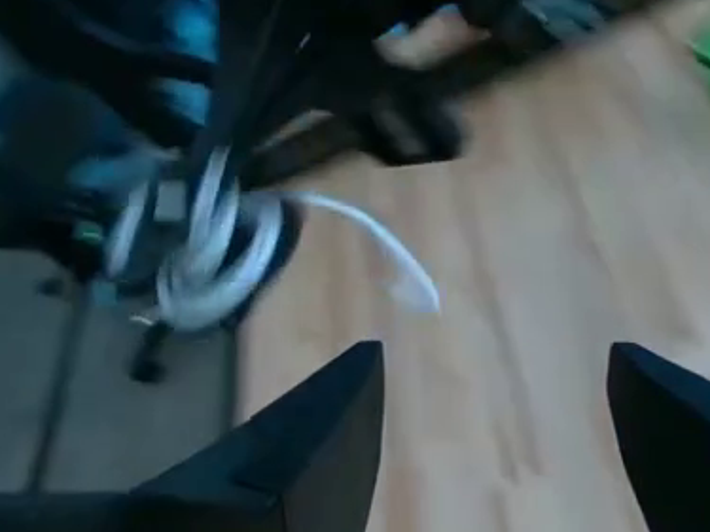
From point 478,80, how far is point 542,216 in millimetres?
190

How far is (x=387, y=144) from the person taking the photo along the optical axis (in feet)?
0.98

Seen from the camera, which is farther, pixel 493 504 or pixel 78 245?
pixel 78 245

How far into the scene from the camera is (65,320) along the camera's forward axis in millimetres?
2199

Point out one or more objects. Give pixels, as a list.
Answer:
- cord [214,241]

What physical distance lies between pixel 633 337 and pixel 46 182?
663 millimetres

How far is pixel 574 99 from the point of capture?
54.9 cm

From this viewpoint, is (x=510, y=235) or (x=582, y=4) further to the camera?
(x=582, y=4)

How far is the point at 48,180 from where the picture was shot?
0.76 meters

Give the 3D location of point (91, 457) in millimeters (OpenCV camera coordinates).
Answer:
(-709, 523, 1790)

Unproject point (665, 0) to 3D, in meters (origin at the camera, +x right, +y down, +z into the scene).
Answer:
(0.295, -0.253, 0.541)

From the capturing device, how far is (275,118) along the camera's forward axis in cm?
26.2

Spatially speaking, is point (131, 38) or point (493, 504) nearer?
point (493, 504)

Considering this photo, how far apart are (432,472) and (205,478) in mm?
416

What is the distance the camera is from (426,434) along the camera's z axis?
0.47 metres

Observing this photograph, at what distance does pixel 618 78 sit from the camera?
53.3 cm

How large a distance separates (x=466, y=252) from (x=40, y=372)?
1.97 m

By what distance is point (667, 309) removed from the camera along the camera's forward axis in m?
0.41
